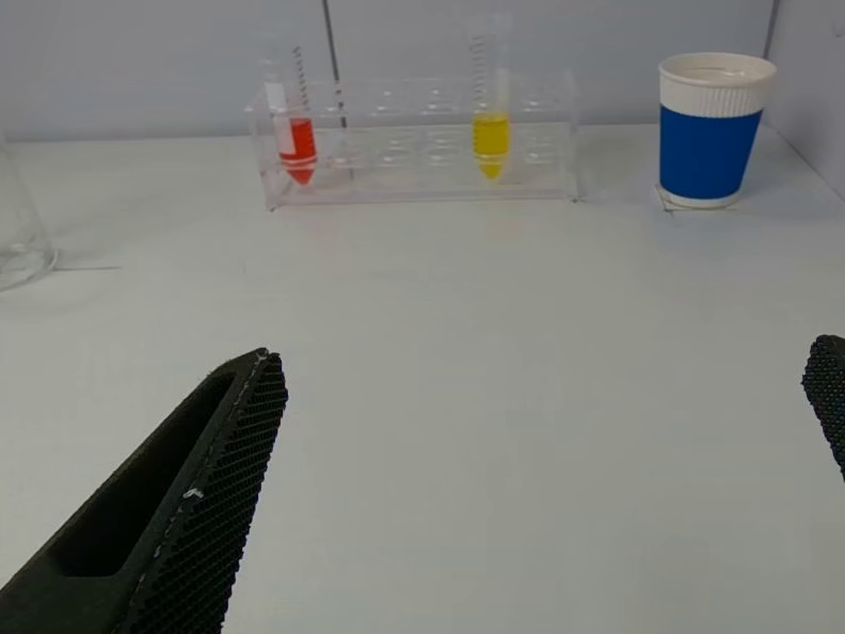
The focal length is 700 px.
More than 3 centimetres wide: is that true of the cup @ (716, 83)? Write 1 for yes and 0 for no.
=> 1
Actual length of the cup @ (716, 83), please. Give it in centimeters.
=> It's 10.9 centimetres long.
